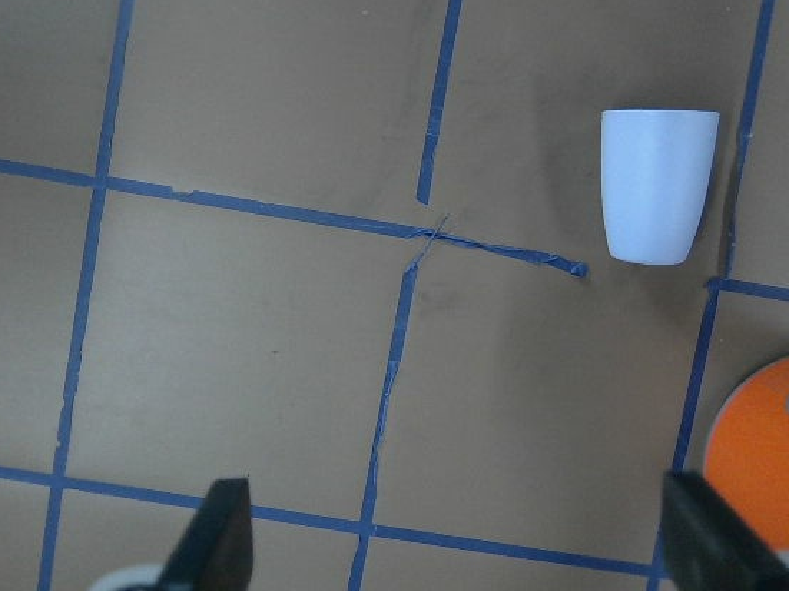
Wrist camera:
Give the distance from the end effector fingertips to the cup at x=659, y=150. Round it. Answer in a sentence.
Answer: The Euclidean distance from the gripper fingertips to the cup at x=659, y=150 is 35 centimeters.
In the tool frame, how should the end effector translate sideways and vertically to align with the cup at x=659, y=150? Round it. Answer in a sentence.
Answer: The in-plane displacement from the gripper axis to the cup at x=659, y=150 amounts to 16 centimeters right and 9 centimeters up.
